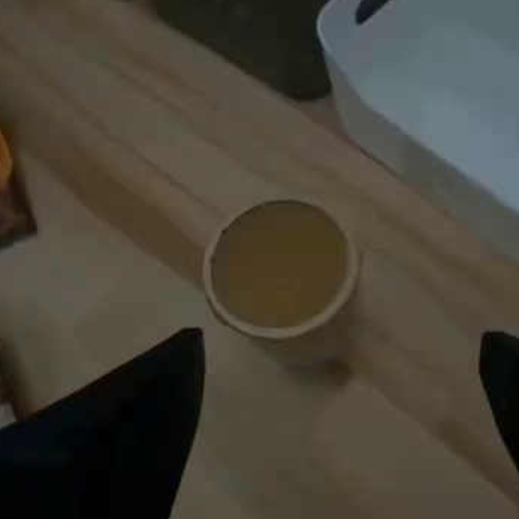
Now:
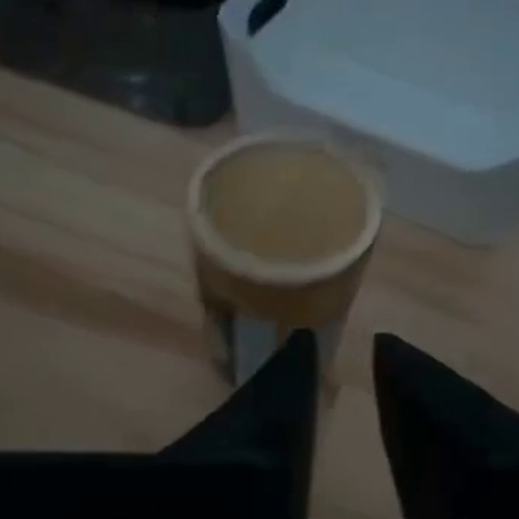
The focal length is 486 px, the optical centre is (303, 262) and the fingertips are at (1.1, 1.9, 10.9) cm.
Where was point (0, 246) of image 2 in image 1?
[132, 191]
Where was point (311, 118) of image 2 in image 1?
[393, 130]
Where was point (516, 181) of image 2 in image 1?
out of view
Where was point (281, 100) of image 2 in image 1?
[368, 108]
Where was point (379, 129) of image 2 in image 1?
[449, 156]
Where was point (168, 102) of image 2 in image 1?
[279, 73]
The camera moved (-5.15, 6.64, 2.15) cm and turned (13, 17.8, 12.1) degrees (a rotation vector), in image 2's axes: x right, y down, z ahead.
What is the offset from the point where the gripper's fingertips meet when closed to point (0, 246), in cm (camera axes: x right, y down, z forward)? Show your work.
Same point in image 1: (132, 191)
Lens distortion: small
With the camera's turn undone = (132, 191) rotated by (-13, -17.8, -12.1) degrees = (-67, 362)
Disparity in y = 362 - 246 = 116 px
Pixels from centre = 362 - 262 = 100 px
Depth = (focal length * move down - pixels from centre * move ahead) / disparity = (486 * 6.64 - 100 * 2.15) / 116 = (3227.04 - 215) / 116 = 3012.04 / 116 = 26.0 cm
Right of the camera ~ -16.4 cm
Down from the camera ~ -0.9 cm
From the fingertips = (right, down, depth) - fingertips = (-16.4, -0.9, 26.0) - (1.1, 1.9, 10.9) = (-17.5, -2.8, 15.1) cm
Between the fingers? no
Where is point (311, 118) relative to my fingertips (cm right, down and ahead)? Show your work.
Same point in image 1: (393, 130)
Lens distortion: small
With the camera's turn undone = (393, 130) rotated by (-13, -17.8, -12.1) degrees = (223, 244)
Disparity in y = 244 - 118 = 126 px
Pixels from centre = 244 - 262 = -18 px
Depth = (focal length * move down - pixels from centre * move ahead) / disparity = (486 * 6.64 - (-18) * 2.15) / 126 = (3227.04 - (-38.7)) / 126 = 3265.74 / 126 = 25.9 cm
Right of the camera = (x - centre x) * depth / focal length = (311 - 303) * 25.9 / 486 = 0.4 cm
Down from the camera = (y - centre y) * depth / focal length = (118 - 262) * 25.9 / 486 = -7.7 cm
From the fingertips = (right, down, depth) - fingertips = (0.4, -7.7, 25.9) - (1.1, 1.9, 10.9) = (-0.7, -9.6, 15.0) cm
Between the fingers? no
